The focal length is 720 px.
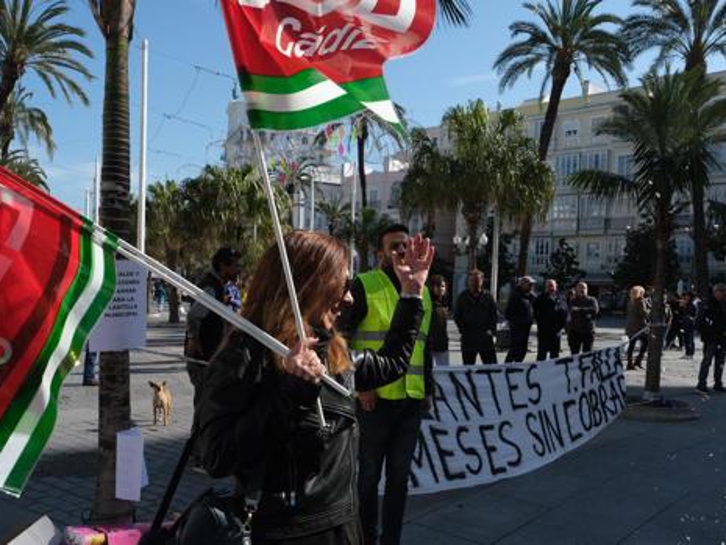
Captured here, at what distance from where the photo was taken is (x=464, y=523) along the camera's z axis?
4724 mm

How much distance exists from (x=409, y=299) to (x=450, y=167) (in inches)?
631

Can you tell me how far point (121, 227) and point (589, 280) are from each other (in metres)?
57.4

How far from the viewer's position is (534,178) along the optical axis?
18.9 m

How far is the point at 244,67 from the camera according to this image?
2.36 metres

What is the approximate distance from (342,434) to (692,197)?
341 inches

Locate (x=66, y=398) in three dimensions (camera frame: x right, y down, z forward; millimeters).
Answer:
(-3818, 1628, 9291)

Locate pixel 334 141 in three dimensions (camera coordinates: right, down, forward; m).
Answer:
(-1.27, -5.94, 32.49)

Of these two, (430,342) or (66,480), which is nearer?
(430,342)

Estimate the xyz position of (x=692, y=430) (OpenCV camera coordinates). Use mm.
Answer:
(3648, 1746, 7874)

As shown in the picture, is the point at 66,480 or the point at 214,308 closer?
the point at 214,308

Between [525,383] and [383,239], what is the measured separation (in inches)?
102

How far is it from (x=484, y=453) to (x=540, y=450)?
0.68m

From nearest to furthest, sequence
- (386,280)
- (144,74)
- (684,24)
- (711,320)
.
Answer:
(386,280)
(144,74)
(711,320)
(684,24)

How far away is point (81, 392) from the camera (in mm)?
9862

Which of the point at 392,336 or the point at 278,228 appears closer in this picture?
the point at 278,228

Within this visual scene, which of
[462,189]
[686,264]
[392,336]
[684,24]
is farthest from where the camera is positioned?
[686,264]

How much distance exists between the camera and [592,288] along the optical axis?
189 ft

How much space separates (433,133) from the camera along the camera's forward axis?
69.1m

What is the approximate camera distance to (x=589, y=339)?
1254cm

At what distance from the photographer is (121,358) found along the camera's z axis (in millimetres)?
4353

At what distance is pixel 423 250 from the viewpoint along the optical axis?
2.83 metres

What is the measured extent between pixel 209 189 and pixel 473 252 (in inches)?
333
